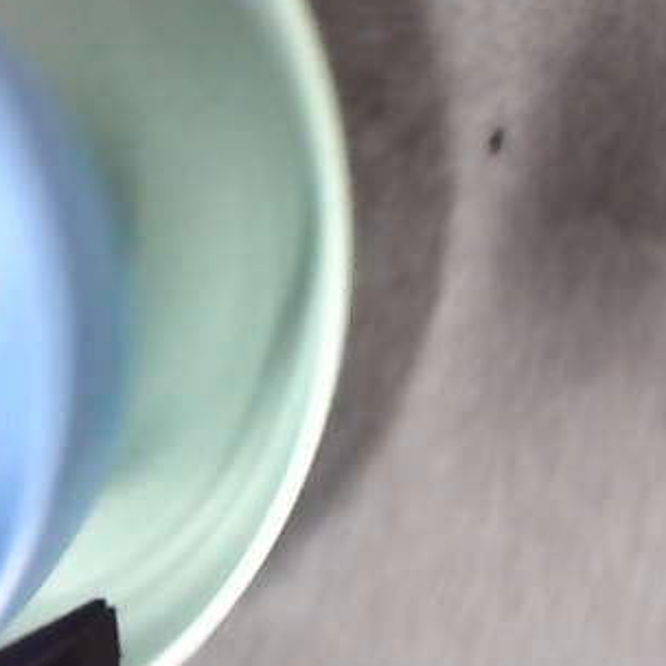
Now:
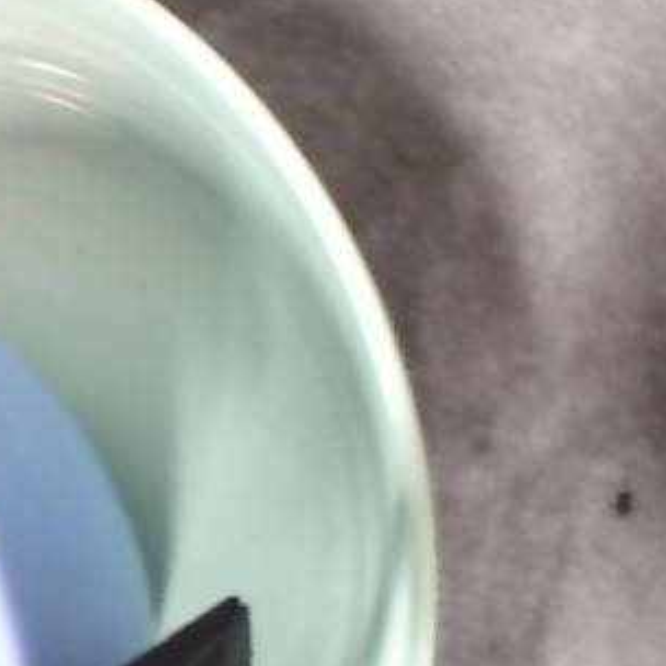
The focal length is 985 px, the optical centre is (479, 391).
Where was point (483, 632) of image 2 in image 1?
[390, 267]
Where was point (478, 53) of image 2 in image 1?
out of view
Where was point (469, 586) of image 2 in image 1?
[376, 230]
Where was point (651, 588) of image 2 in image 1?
[524, 209]
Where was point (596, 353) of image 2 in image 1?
[466, 15]
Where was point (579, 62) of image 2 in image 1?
out of view
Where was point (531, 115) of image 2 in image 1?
out of view
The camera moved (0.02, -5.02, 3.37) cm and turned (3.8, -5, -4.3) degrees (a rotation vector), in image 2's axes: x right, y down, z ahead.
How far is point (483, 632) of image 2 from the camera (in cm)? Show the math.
Match in image 1: (390, 267)
Lens distortion: small
With the camera's turn undone = (390, 267) rotated by (-3.8, 5, 4.3) degrees = (483, 330)
Shift in y = 330 - 632 = -302 px
Pixels from centre = 330 - 391 = -61 px
Depth = (focal length * move down - pixels from centre * move ahead) / shift = (985 * (-5.02) - (-61) * 3.37) / (-302) = (-4944.7 - (-205.57)) / (-302) = -4739.13 / (-302) = 15.7 cm
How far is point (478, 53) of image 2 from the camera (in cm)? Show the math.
Match in image 1: out of view, so can't triangulate
Depth ~ 15.3 cm
